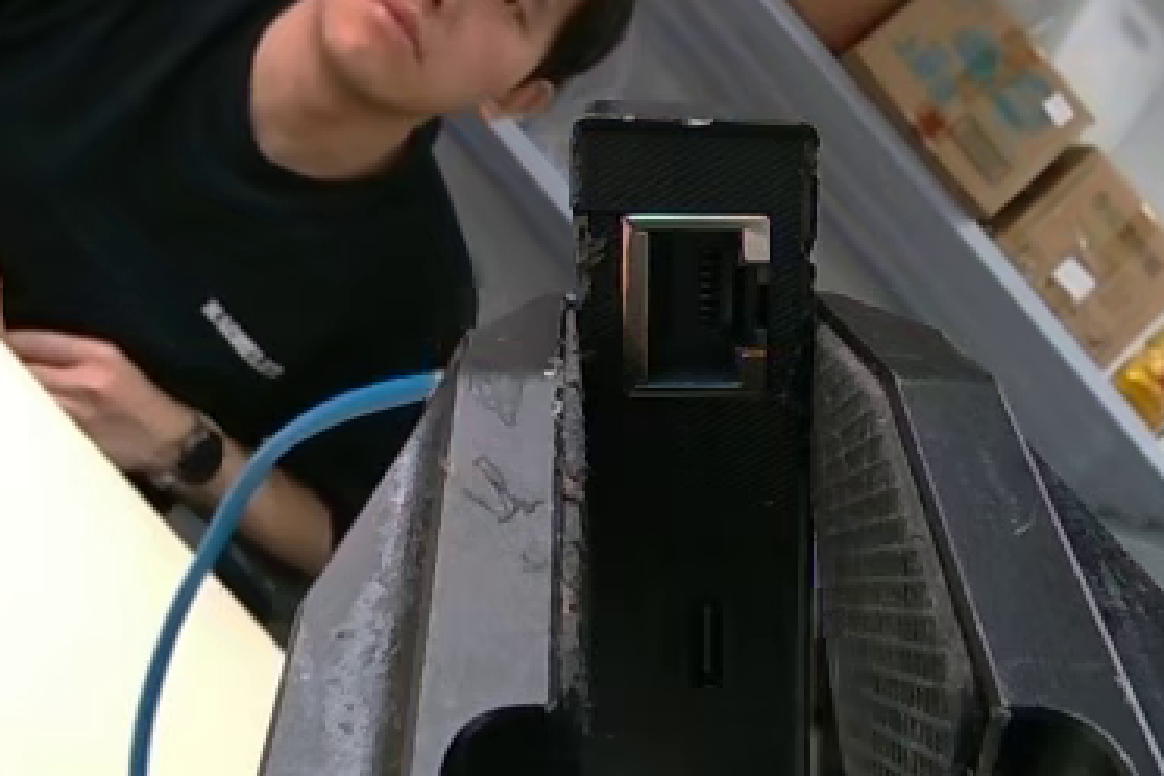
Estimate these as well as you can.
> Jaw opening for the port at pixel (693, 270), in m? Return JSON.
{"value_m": 0.012}
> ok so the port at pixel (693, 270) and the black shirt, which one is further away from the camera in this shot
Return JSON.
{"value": "black shirt"}
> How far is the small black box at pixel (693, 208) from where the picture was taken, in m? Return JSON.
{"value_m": 0.104}
